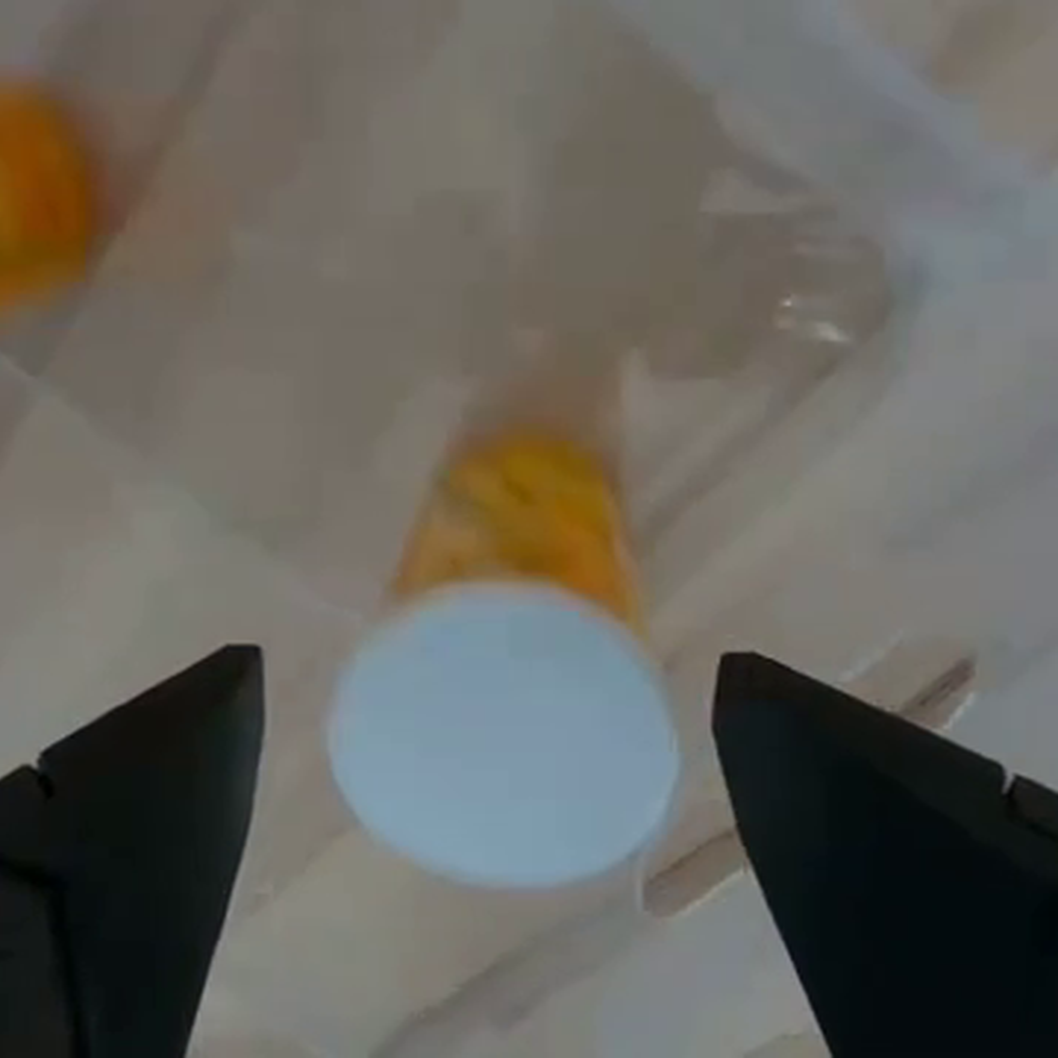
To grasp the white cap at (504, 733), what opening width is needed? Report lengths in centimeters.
4.0 cm

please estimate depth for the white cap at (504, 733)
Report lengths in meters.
0.108 m

